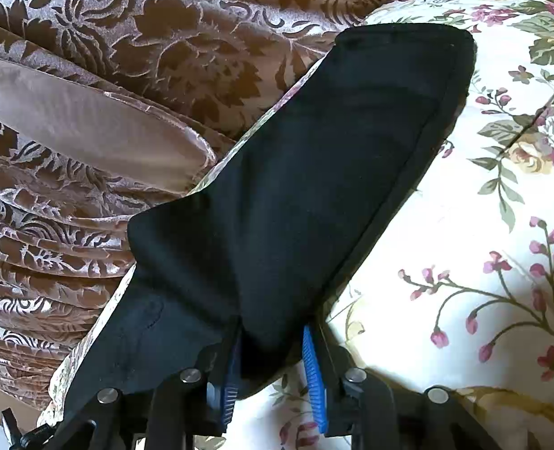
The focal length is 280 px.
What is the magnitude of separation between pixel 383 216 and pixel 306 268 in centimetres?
4.0

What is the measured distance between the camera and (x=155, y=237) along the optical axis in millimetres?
179

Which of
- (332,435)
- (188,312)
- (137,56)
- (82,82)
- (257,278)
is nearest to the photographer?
(332,435)

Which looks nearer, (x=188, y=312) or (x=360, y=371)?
(x=360, y=371)

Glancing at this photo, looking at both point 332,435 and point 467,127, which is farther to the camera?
point 467,127

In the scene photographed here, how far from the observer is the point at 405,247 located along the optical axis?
0.097 m

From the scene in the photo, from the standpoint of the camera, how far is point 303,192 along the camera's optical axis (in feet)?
0.463

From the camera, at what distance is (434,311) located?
0.249 feet

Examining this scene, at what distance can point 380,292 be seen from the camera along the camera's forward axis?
95 mm

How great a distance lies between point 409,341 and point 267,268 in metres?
0.073

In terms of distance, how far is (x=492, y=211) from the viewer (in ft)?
0.253

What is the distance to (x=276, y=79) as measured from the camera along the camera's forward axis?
1.065 feet

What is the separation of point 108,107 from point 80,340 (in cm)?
57.5

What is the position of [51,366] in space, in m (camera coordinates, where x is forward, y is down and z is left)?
(0.502, 0.376, 0.633)

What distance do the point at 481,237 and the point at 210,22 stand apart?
325mm

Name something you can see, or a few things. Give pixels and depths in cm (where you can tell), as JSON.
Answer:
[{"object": "black pants", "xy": [323, 169], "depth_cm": 14.1}, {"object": "floral quilt", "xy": [526, 228]}, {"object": "plain satin band", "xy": [67, 111]}]

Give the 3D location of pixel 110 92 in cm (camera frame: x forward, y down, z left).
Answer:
(23.0, -14.4, 17.3)

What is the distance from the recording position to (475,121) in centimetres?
9.9
